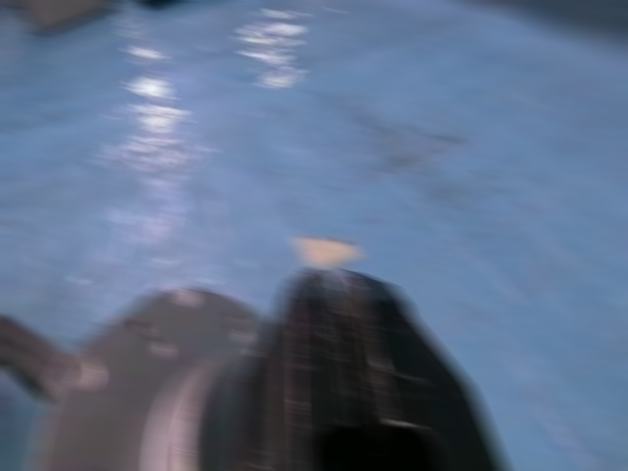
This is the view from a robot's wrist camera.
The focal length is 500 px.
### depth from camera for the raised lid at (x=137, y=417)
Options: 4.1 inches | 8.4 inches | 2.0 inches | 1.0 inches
4.1 inches

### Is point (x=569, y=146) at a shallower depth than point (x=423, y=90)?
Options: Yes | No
Yes

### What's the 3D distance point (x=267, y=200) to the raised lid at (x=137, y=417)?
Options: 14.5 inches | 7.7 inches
7.7 inches

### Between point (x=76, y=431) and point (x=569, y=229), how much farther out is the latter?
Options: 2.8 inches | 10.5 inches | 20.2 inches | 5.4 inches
5.4 inches

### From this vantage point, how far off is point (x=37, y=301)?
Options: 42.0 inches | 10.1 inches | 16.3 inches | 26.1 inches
10.1 inches

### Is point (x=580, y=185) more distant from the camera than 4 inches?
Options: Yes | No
Yes

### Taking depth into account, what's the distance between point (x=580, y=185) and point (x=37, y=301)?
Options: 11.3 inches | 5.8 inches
11.3 inches

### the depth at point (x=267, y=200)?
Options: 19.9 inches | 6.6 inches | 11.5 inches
11.5 inches

